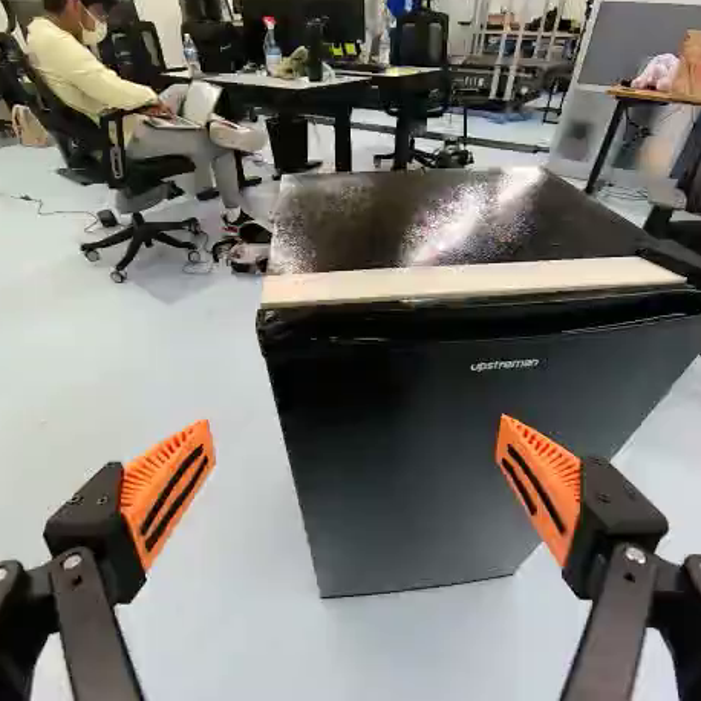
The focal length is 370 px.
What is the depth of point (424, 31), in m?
2.185
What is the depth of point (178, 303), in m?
1.762
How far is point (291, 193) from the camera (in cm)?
54.7
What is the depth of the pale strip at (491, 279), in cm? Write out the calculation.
Actual size: about 42.2 cm
Edge pixels: (261, 291), (668, 270)
Size in the image = sqrt((668 - 261)^2 + (291 - 270)^2) = 408 px
Depth = focal length * actual size / size in the image = 370 * 42.2 / 408 = 38.3 cm
